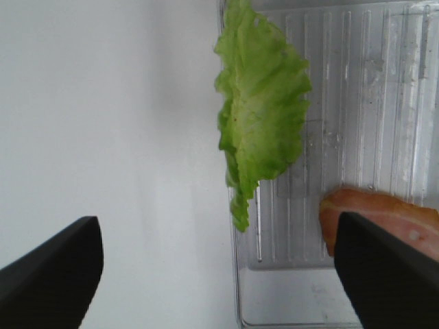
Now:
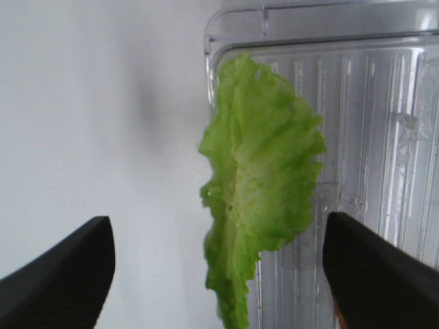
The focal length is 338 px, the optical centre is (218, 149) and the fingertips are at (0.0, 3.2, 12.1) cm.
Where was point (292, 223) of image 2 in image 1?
[284, 155]
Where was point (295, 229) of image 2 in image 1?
[288, 161]
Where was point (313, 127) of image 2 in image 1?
[300, 70]
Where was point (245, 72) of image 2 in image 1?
[246, 16]
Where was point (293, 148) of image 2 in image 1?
[285, 88]
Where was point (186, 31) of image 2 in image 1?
out of view
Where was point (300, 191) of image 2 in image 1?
[291, 126]
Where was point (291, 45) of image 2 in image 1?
[283, 2]
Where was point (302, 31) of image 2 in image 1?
out of view
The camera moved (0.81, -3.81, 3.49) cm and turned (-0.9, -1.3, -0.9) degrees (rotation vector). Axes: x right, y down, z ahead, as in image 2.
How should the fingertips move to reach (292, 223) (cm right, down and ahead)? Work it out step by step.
Same point in image 1: (284, 155)
Lens distortion: small
Corrected for the turn = (284, 155) rotated by (0.9, 1.3, 0.9) degrees = (292, 151)
Shift in y = 151 - 223 = -72 px
Pixels from centre = 151 - 149 = 2 px
Depth = (focal length * move down - pixels from centre * move ahead) / shift = (338 * (-3.81) - 2 * 3.49) / (-72) = (-1287.78 - 6.98) / (-72) = -1294.76 / (-72) = 18.0 cm
Right of the camera = (x - centre x) * depth / focal length = (292 - 218) * 18.0 / 338 = 3.9 cm
Down from the camera = (y - centre y) * depth / focal length = (223 - 149) * 18.0 / 338 = 3.9 cm
From the fingertips = (right, down, depth) - fingertips = (3.9, 3.9, 18.0) - (0.0, 3.2, 12.1) = (3.9, 0.7, 5.9) cm
Would the fingertips close on that exact spot? no
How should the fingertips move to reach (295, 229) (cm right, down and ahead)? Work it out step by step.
Same point in image 1: (288, 161)
Lens distortion: small
Corrected for the turn = (288, 161) rotated by (0.9, 1.3, 0.9) degrees = (296, 157)
Shift in y = 157 - 229 = -72 px
Pixels from centre = 157 - 149 = 8 px
Depth = (focal length * move down - pixels from centre * move ahead) / shift = (338 * (-3.81) - 8 * 3.49) / (-72) = (-1287.78 - 27.92) / (-72) = -1315.7 / (-72) = 18.3 cm
Right of the camera = (x - centre x) * depth / focal length = (295 - 218) * 18.3 / 338 = 4.2 cm
Down from the camera = (y - centre y) * depth / focal length = (229 - 149) * 18.3 / 338 = 4.3 cm
From the fingertips = (right, down, depth) - fingertips = (4.2, 4.3, 18.3) - (0.0, 3.2, 12.1) = (4.2, 1.1, 6.2) cm
Would the fingertips close on that exact spot? no
